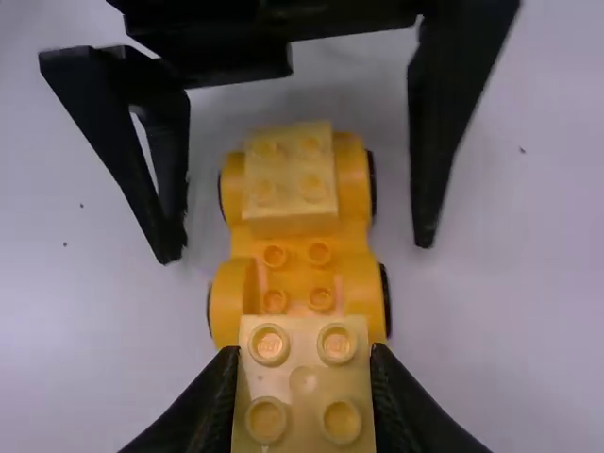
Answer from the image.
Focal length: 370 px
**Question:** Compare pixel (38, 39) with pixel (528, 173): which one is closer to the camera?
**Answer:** pixel (528, 173)

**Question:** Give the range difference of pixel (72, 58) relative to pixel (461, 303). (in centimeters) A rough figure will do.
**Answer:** -3

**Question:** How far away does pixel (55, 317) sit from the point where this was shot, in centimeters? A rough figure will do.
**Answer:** 16

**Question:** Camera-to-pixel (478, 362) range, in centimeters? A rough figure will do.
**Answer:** 13

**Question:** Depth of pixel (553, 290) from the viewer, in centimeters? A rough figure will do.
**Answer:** 14

